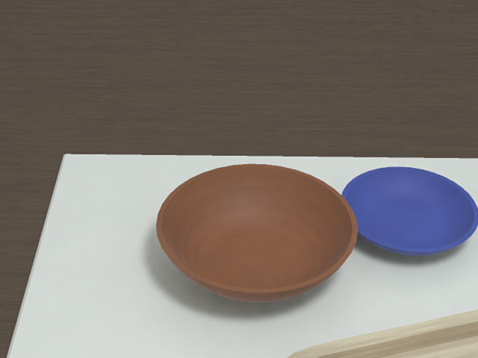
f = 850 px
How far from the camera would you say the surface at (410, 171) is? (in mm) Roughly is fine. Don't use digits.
Five hundred forty-five millimetres
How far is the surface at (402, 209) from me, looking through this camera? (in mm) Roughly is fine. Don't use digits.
Five hundred thirty-four millimetres
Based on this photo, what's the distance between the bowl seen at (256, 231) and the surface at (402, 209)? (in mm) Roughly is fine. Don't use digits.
Ninety-five millimetres
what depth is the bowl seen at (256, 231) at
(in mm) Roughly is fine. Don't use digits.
Five hundred fourteen millimetres
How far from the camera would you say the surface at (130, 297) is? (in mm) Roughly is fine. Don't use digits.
Four hundred seventy-three millimetres
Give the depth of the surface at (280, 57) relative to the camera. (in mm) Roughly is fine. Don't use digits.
One thousand nine hundred ninety-eight millimetres
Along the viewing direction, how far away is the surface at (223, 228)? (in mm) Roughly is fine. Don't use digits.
Five hundred fourteen millimetres
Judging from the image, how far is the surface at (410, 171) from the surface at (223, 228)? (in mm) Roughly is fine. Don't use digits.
One hundred twenty-eight millimetres
